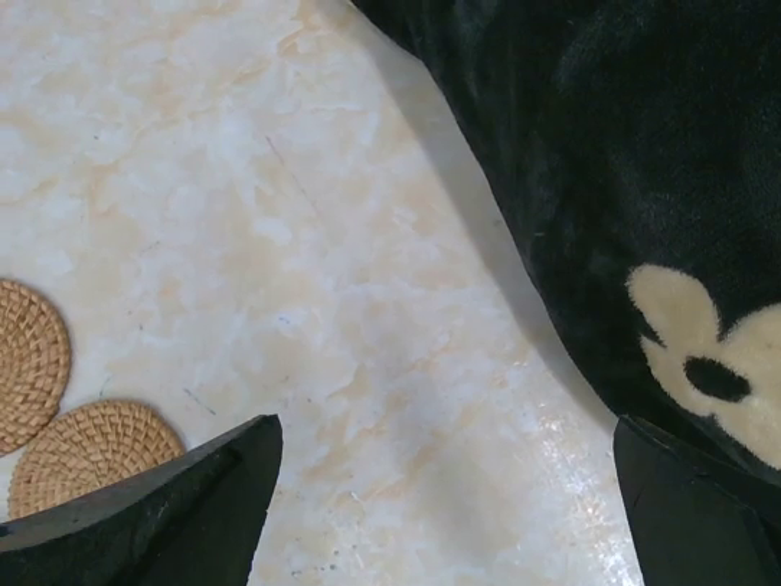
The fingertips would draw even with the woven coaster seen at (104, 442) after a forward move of 8.0 cm.
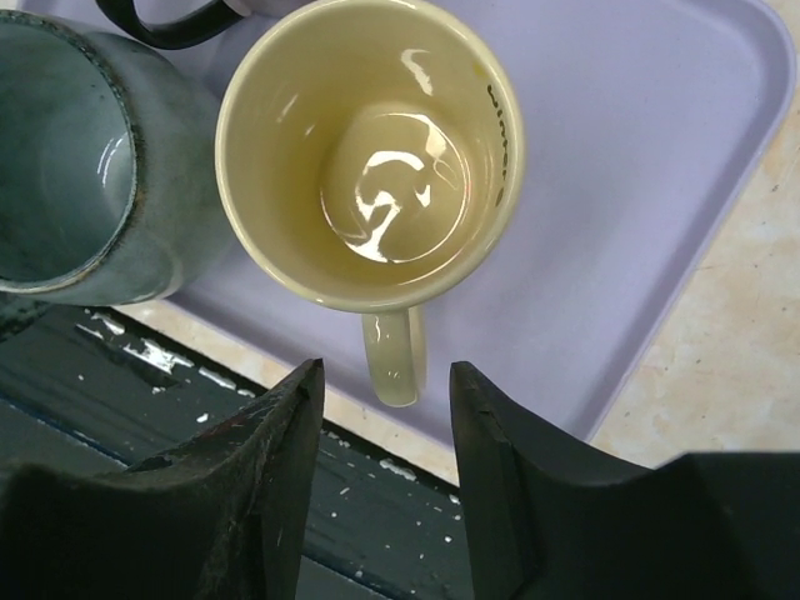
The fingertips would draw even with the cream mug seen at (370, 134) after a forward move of 6.8 cm.
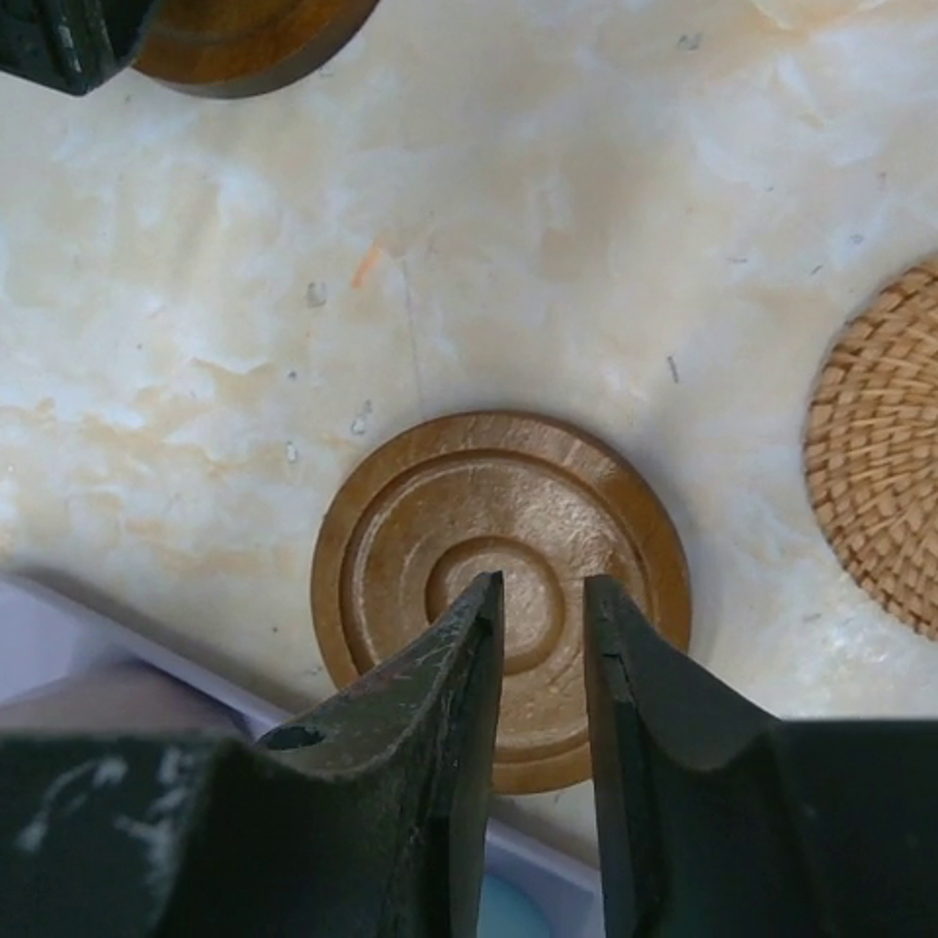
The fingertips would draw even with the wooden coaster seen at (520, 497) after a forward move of 4.9 cm.
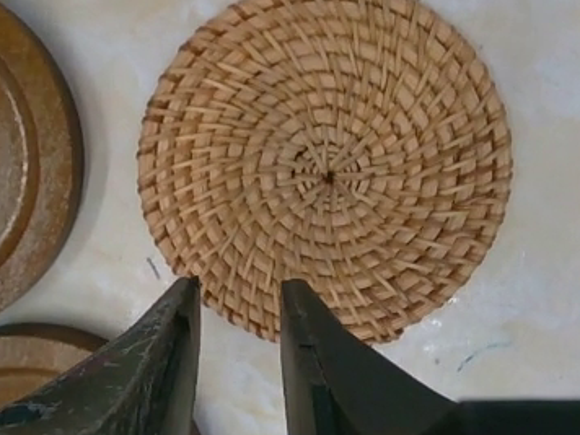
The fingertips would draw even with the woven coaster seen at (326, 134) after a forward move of 5.1 cm.
